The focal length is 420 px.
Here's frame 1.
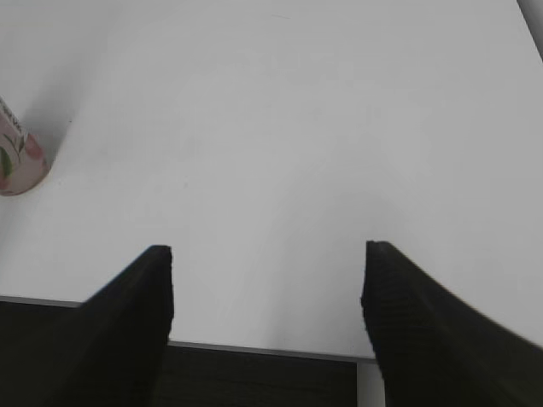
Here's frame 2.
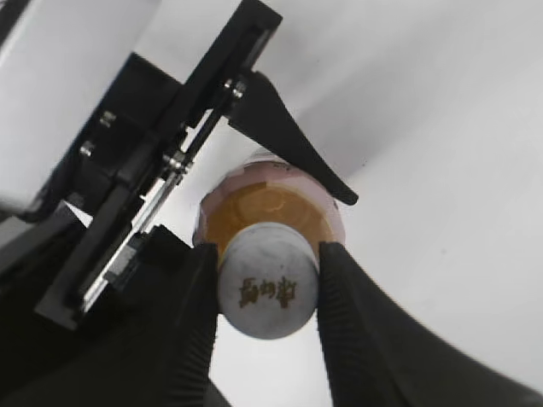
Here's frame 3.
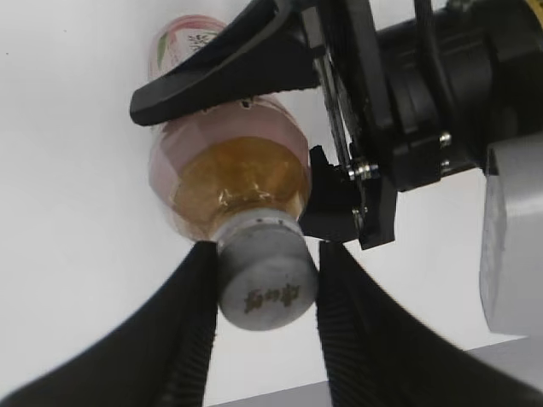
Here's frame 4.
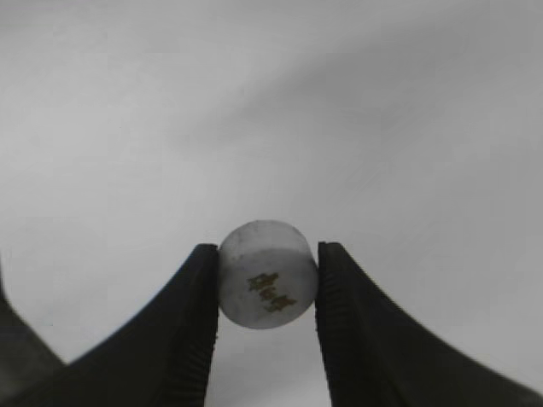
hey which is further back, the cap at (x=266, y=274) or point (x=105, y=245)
Point (x=105, y=245), I'd say.

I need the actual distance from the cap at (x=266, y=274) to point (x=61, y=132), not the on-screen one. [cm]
About 21.3 cm.

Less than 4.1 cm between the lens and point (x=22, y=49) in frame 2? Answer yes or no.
No.

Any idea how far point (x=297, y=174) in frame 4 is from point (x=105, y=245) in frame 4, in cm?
They're about 14.4 cm apart.

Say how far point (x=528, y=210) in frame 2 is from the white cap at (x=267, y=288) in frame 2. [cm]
Best guess: 28.6 cm.

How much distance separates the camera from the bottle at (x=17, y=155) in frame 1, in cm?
About 39.3 cm.

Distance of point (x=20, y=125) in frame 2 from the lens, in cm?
Somewhere near 9.3 cm.

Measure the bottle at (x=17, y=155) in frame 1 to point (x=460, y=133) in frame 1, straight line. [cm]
The distance is about 43.3 cm.

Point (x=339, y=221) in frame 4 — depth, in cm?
It's 30.0 cm away.

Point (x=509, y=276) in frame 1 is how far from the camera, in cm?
I'd say 34.9 cm.

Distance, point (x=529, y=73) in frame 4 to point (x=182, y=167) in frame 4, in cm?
Roughly 23.6 cm in a straight line.

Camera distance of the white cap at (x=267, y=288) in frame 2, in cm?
I'd estimate 11.5 cm.

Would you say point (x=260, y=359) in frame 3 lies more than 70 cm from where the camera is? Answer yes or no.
No.

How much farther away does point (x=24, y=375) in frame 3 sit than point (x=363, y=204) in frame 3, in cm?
19.1 cm more distance.

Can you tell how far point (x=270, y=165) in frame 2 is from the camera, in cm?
17.3 cm from the camera.

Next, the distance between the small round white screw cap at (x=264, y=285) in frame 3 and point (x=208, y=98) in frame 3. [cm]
Looks like 6.8 cm.

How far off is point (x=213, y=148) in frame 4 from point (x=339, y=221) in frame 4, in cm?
approx 10.3 cm

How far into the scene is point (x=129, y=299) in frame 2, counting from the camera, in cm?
That's 16.8 cm.

